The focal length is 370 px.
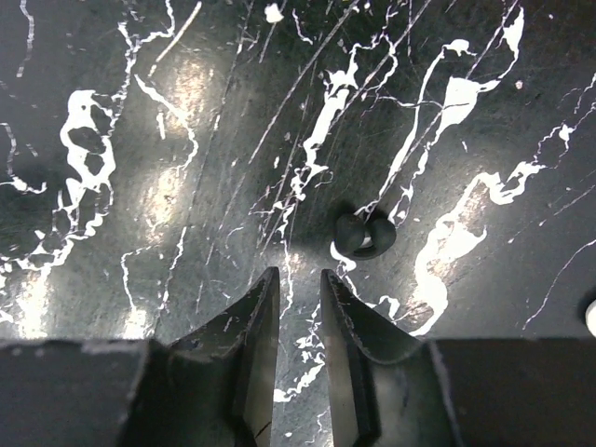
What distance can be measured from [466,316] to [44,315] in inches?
8.76

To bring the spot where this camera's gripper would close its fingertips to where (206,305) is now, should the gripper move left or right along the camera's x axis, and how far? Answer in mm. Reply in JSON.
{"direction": "left", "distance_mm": 47}

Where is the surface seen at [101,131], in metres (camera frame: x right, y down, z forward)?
(-0.088, -0.042, 0.159)

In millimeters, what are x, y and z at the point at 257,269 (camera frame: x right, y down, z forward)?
(-21, 20, 178)

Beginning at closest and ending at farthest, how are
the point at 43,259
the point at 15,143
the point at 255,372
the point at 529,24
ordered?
the point at 255,372 → the point at 529,24 → the point at 15,143 → the point at 43,259

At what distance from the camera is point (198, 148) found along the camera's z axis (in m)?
0.159

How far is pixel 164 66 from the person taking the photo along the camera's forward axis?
5.83 inches

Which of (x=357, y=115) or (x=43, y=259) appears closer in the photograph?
(x=357, y=115)

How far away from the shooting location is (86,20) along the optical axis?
14.4 cm

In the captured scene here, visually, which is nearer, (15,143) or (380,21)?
(380,21)

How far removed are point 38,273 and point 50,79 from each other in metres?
0.098

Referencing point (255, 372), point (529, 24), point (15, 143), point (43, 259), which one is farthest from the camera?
point (43, 259)

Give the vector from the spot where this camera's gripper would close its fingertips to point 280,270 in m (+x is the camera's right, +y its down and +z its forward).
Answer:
(-0.008, 0.001, 0.028)

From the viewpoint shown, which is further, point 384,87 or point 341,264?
point 341,264

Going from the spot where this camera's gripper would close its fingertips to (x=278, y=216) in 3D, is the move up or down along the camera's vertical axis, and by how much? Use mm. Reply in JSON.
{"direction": "up", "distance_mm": 24}

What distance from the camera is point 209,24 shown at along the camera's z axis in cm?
14.1

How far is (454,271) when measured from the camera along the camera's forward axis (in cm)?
17.1

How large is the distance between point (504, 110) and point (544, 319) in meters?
0.104

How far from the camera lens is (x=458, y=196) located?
0.158 m

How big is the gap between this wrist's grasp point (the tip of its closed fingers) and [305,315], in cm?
4.4

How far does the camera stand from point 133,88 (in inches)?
5.97

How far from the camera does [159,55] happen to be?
14.7 cm

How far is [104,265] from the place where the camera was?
0.601 feet

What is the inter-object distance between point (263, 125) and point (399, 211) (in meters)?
0.071

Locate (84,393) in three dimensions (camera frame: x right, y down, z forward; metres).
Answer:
(-0.019, 0.014, 0.031)

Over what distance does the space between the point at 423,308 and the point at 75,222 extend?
175mm
